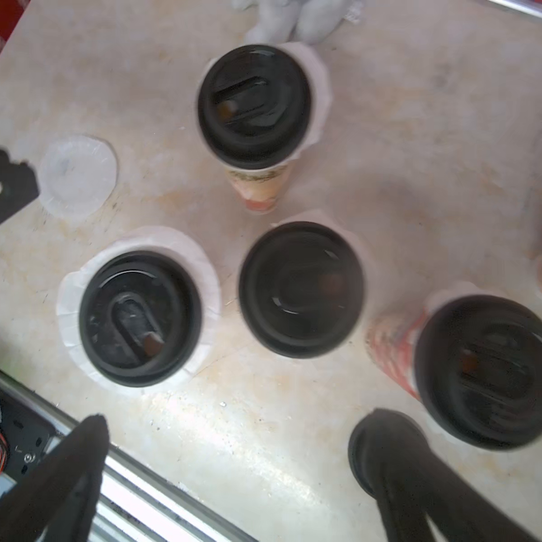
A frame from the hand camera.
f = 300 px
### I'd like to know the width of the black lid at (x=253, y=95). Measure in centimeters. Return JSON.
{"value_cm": 8.3}

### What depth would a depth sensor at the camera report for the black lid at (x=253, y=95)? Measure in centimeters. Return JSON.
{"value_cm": 22.1}

